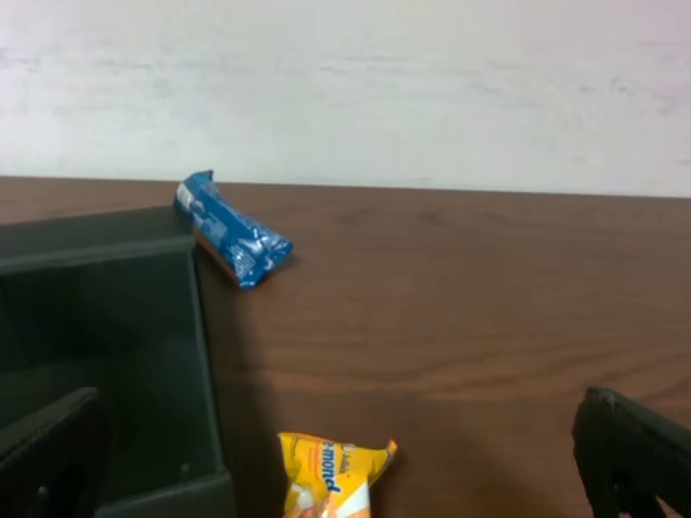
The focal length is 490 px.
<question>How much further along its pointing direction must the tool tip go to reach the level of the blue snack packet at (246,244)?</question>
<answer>31.5 centimetres</answer>
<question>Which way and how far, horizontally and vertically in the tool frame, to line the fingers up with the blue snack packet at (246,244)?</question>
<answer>8.1 centimetres left and 10.2 centimetres down</answer>
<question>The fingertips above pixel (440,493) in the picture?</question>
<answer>yes</answer>
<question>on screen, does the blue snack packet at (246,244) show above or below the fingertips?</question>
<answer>above</answer>
